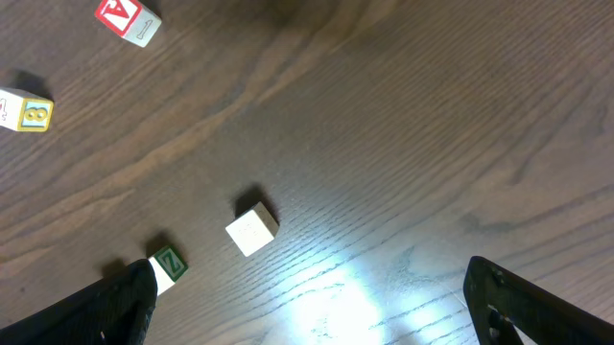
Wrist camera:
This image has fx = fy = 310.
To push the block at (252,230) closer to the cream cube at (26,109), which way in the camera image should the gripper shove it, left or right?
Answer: left
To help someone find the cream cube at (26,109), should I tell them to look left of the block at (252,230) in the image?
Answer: yes
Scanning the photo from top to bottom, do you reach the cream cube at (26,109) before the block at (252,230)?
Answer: yes
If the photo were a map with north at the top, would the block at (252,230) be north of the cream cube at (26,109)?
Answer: no
